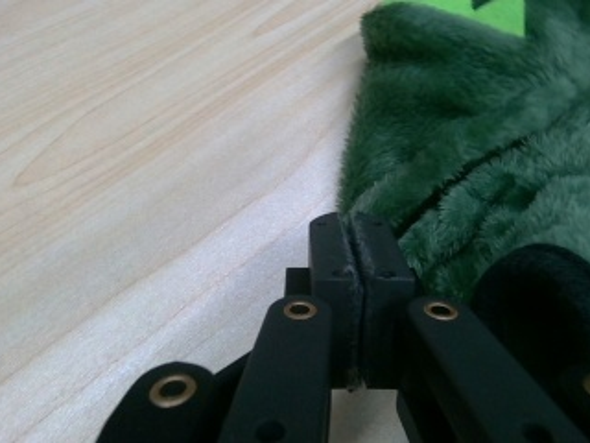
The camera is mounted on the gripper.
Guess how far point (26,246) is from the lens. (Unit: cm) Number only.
12
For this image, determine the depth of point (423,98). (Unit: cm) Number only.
11
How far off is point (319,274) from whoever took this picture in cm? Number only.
8
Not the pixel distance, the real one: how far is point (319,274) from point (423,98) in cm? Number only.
7
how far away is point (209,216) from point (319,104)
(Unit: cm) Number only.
6
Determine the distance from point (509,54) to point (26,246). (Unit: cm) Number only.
15
